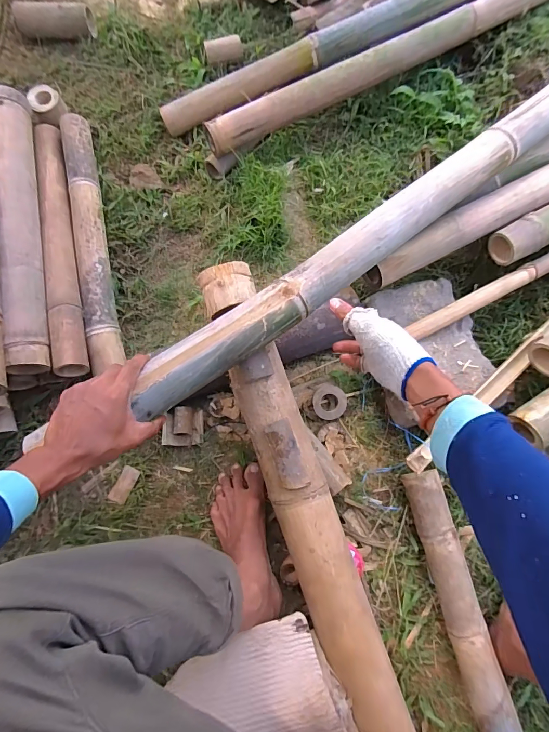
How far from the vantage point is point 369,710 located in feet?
1.617

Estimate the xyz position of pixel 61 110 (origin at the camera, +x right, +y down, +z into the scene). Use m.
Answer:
(-0.500, -0.599, 0.864)

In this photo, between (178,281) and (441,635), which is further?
(178,281)

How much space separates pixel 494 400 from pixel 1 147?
1.023 metres

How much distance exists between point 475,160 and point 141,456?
0.743 meters

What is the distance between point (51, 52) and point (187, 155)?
0.502m

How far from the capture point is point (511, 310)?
0.727 m

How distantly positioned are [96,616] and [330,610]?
0.347 meters

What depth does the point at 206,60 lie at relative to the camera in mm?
918

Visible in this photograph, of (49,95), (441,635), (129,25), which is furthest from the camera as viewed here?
(129,25)

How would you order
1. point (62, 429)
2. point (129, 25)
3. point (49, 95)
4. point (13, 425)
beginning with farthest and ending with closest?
point (129, 25), point (49, 95), point (13, 425), point (62, 429)

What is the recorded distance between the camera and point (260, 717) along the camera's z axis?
472 mm

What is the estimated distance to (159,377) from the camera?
475 mm

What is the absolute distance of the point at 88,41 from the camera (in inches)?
37.61

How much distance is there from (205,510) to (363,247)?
0.512 m

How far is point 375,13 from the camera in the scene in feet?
2.715

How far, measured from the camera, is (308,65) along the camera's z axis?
84.9 centimetres

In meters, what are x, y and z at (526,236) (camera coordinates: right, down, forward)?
(0.422, -0.216, 0.625)

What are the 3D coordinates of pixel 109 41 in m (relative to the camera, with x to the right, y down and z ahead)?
(-0.426, -0.836, 0.952)

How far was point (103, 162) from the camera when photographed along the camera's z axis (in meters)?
0.848

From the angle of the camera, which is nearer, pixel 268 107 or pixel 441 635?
pixel 441 635

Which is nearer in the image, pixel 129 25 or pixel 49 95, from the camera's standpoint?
pixel 49 95

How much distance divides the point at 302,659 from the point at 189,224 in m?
0.820
